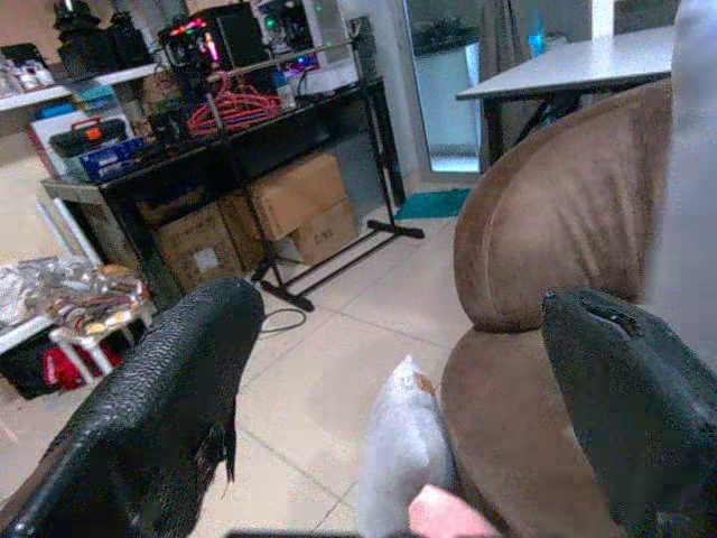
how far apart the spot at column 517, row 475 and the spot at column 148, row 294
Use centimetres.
139.9 centimetres.
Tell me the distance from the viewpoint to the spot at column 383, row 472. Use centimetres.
71.2 centimetres.
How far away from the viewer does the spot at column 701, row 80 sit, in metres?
0.290 metres.
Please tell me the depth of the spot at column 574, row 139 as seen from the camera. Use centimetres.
79.8 centimetres.
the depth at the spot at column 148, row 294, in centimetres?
159.7 centimetres.
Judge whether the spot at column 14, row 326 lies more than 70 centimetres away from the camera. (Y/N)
Y.
